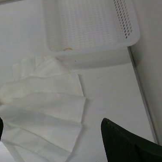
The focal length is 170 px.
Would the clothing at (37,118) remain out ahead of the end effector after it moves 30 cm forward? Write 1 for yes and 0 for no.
0

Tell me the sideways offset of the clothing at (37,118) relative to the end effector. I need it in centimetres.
Close to 5.2 cm left.

